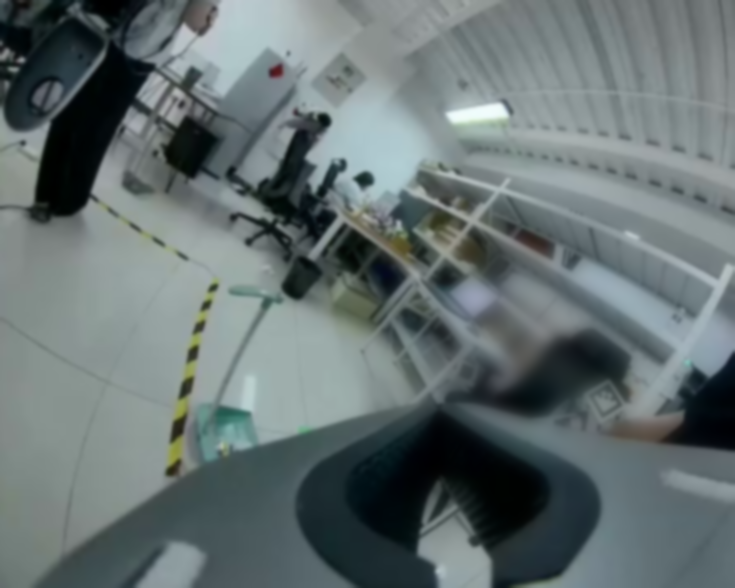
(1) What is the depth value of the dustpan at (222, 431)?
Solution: 0.8 m or so.
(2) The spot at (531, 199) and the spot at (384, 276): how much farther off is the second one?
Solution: 1.8 m farther.
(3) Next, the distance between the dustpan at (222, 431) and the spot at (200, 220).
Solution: Roughly 1.7 m in a straight line.
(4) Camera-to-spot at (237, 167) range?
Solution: It's about 3.0 m away.
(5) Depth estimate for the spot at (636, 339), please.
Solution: 1.1 m or so.
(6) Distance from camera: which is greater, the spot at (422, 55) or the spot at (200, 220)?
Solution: The spot at (422, 55), by depth.
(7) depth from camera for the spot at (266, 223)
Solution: Depth: 2.4 m.
